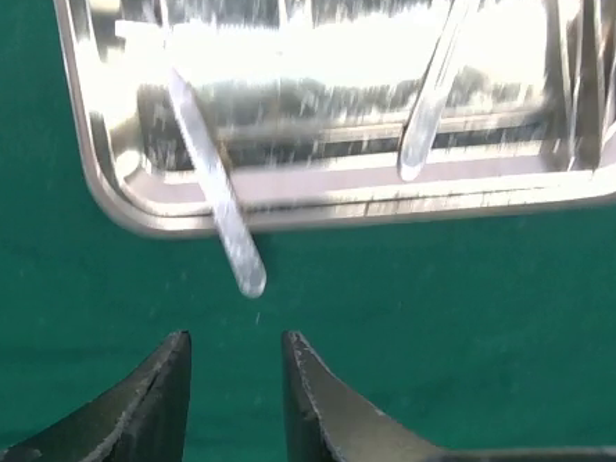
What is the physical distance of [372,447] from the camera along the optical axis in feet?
0.241

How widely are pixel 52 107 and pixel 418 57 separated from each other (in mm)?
154

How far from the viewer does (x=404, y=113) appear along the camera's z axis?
0.229 meters

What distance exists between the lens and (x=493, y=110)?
230mm

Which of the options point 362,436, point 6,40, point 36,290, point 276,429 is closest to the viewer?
point 362,436

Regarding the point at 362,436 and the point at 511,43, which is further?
the point at 511,43

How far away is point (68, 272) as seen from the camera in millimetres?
243

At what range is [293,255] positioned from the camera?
243 mm

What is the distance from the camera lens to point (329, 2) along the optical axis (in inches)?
8.55

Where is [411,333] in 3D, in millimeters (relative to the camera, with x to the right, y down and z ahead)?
(48, 48, 254)

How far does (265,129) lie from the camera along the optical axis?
0.751 ft

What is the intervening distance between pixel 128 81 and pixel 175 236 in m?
0.069

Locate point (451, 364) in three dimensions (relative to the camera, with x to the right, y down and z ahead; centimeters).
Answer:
(6.7, 6.3, 25.8)

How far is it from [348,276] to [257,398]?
76 mm

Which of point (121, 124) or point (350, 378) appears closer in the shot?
point (121, 124)

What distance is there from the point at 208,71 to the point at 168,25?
0.024m

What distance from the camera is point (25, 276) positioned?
24.3cm

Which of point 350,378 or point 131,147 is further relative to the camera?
point 350,378

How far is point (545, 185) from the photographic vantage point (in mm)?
237

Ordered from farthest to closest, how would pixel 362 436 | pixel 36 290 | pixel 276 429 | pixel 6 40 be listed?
pixel 276 429
pixel 36 290
pixel 6 40
pixel 362 436

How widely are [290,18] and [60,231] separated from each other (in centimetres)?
13.7

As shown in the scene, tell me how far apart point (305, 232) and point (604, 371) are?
0.509 ft

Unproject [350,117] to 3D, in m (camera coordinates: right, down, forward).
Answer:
(0.017, -0.047, 0.229)
